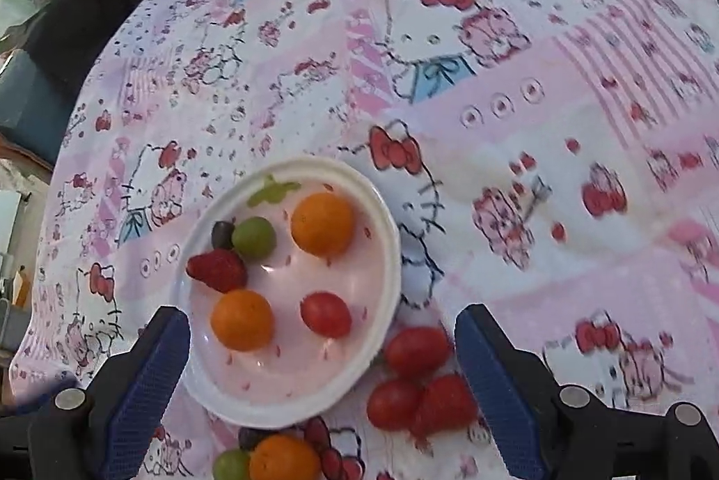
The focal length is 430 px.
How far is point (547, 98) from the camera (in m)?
0.235
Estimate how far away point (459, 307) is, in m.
0.224
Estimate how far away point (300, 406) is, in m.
0.239
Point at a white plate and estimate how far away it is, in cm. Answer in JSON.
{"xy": [380, 238], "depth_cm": 26.7}
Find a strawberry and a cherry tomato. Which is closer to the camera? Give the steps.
Strawberry: at (218, 270), depth ≈ 31.5 cm
Cherry tomato: at (326, 314), depth ≈ 25.8 cm
Comparison: 25.8 < 31.5
Closer: cherry tomato
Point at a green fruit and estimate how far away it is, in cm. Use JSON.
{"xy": [232, 472], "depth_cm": 23.6}
